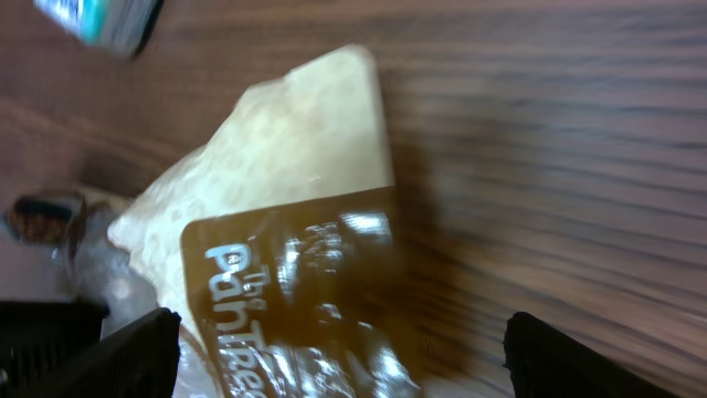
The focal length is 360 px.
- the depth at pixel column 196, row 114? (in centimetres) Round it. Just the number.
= 18
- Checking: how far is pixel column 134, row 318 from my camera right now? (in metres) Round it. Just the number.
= 0.19
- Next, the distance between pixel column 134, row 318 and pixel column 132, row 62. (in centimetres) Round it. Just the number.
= 14
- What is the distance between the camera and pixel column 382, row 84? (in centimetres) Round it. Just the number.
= 14
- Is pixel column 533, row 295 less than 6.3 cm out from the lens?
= no
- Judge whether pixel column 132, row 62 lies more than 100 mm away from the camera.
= yes
